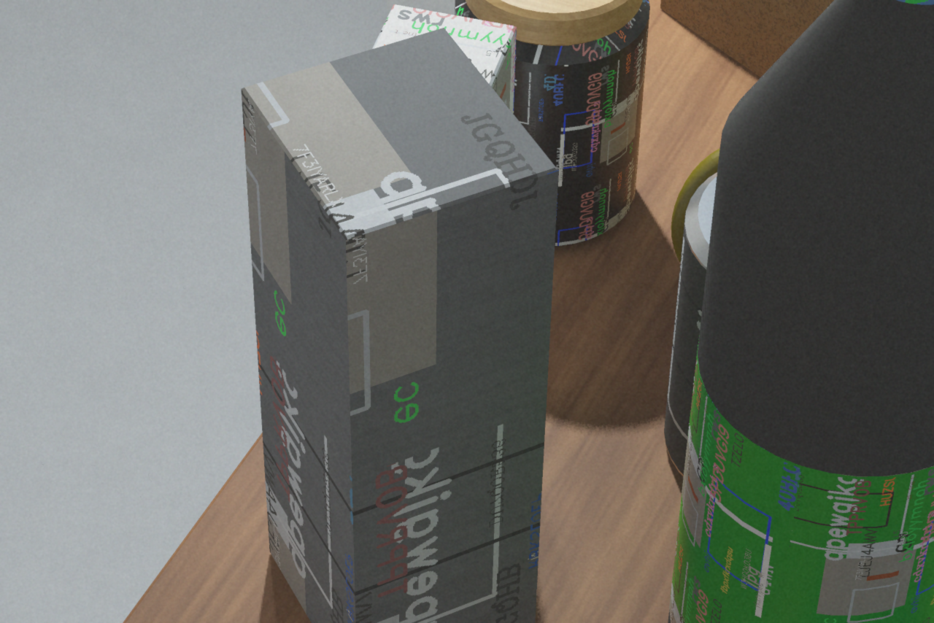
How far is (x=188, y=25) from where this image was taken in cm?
226.6

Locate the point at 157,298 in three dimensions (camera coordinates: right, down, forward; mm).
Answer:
(-245, -10, 2014)

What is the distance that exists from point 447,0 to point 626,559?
1320 millimetres

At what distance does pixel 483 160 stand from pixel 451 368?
68mm

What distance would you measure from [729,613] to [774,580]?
0.028 m

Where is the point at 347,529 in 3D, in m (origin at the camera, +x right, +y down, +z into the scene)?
(-0.037, 0.067, 0.779)

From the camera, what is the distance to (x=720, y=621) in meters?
0.767

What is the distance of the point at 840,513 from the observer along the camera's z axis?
0.711 meters

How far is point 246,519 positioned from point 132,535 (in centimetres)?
96.6

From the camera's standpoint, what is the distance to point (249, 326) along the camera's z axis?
6.540ft

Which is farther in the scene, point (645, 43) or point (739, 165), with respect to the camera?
point (645, 43)

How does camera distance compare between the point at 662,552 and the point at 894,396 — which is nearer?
the point at 894,396

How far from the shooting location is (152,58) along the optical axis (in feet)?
7.319

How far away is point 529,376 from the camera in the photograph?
0.765 metres

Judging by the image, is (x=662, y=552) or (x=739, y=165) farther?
(x=662, y=552)

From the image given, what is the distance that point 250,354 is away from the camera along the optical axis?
197.2 centimetres

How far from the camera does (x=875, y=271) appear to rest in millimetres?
647
